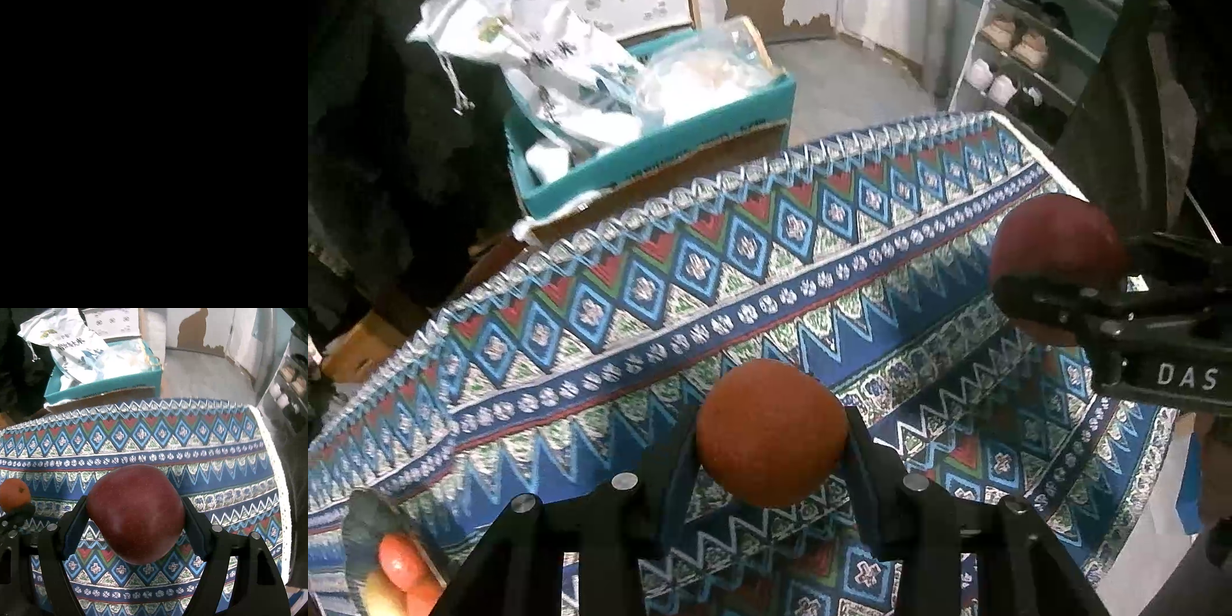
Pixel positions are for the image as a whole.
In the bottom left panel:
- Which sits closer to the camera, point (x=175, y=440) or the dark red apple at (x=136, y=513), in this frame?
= dark red apple at (x=136, y=513)
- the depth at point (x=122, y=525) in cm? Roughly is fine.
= 8
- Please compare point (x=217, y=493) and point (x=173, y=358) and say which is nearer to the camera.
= point (x=217, y=493)
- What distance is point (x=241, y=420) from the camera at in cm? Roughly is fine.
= 25
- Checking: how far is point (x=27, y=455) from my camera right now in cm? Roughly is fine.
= 20
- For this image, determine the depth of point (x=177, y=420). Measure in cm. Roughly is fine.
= 25
